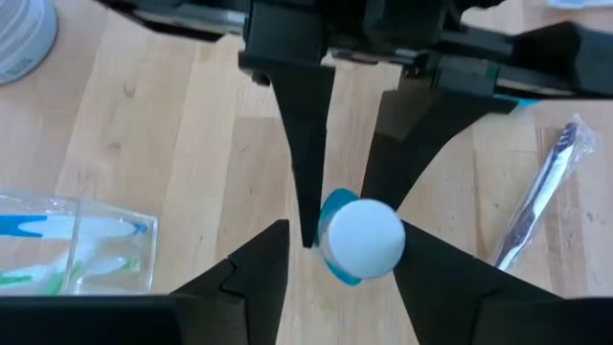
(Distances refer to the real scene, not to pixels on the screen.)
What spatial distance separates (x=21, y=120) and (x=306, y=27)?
0.302 metres

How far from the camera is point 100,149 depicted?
254mm

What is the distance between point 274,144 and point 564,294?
22.6 centimetres

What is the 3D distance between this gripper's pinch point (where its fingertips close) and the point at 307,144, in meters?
0.032

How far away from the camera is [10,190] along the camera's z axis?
251 millimetres

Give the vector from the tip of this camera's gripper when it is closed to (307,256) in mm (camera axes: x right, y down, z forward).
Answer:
(-11, 38, 112)

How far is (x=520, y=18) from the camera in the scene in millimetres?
257

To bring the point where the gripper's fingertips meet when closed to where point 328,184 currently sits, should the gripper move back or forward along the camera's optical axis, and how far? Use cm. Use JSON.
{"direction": "forward", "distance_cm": 12.5}

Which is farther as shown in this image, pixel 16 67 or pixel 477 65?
pixel 16 67

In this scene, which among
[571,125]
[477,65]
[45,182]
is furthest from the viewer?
[45,182]

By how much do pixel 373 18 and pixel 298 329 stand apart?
193mm

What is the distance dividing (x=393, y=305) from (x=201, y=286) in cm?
17.9

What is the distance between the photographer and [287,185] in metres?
0.236

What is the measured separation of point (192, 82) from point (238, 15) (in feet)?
0.593

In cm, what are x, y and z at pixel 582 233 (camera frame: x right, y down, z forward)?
(18.9, 4.0, 21.2)

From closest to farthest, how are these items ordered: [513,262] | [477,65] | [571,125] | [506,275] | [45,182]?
[506,275] < [477,65] < [513,262] < [571,125] < [45,182]

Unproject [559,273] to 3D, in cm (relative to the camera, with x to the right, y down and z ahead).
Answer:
(16.9, 6.6, 20.6)

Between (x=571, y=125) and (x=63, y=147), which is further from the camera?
(x=63, y=147)

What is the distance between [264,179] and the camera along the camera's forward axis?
0.782 ft

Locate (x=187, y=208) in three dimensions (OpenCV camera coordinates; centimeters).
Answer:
(-9.3, 2.5, 23.7)

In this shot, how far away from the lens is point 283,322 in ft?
0.693

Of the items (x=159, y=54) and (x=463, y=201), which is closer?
(x=463, y=201)

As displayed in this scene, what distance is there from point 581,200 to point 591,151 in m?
0.039

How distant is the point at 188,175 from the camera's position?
0.798ft

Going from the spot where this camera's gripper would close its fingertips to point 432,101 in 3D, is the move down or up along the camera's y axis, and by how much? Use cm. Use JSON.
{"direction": "up", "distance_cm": 4.4}

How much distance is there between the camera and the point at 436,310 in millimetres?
74

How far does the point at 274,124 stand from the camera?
0.818 feet
